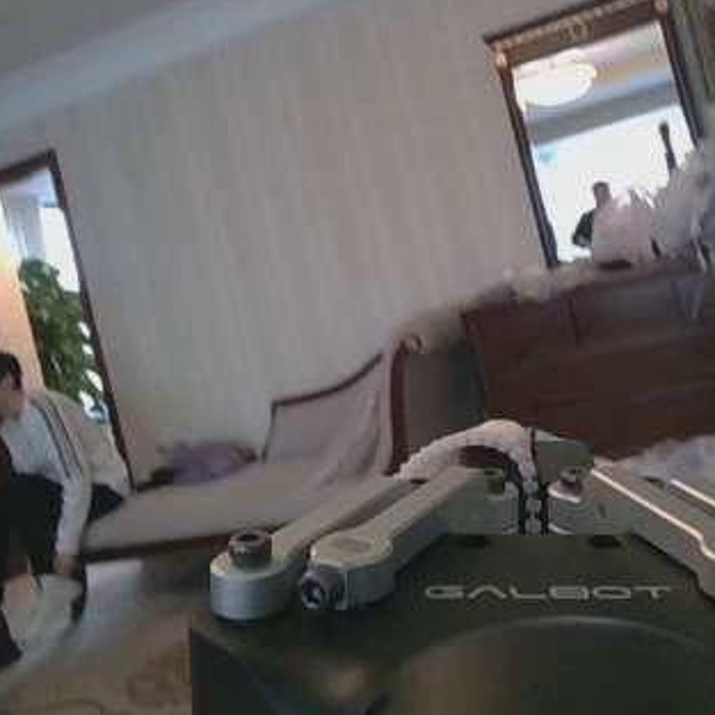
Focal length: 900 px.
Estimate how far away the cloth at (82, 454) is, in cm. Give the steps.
Real size ≈ 31.5 cm
Endpoints: (41, 476), (112, 439)
Size in the image = √((112 − 41)² + (476 − 439)²) = 80 px
Distance from the camera = focal length × real size / size in the image = 900 × 31.5 / 80 = 354.4 cm
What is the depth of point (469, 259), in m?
3.703
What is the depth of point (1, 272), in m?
4.745
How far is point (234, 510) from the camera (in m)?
3.328
